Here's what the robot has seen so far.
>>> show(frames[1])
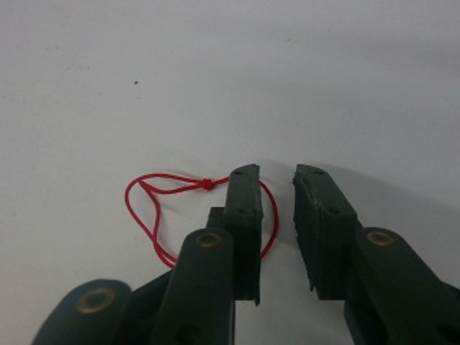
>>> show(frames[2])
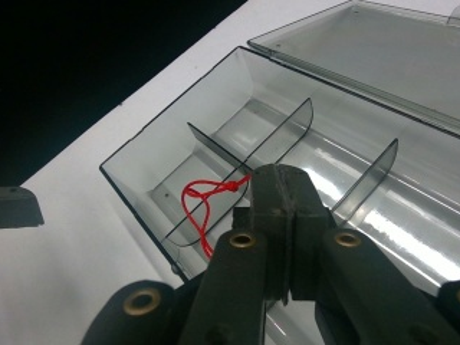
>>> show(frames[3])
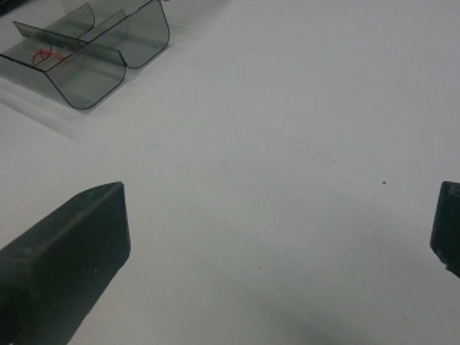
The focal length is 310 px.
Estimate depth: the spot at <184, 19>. Approximately 34.1 cm.
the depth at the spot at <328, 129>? Approximately 20.5 cm.
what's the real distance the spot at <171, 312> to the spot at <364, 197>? Approximately 11.6 cm.
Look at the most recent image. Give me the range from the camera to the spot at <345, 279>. Approximately 14.3 cm.
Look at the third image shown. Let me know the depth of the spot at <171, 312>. Approximately 15.1 cm.
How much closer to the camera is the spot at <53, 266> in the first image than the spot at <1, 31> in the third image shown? 20.5 cm.
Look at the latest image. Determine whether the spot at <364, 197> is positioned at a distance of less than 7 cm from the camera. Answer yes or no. No.
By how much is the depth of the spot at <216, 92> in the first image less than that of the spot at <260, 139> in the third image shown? 7.6 cm.
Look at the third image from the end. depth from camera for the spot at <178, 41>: Approximately 14.7 cm.
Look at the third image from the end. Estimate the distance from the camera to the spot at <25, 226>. Approximately 14.9 cm.
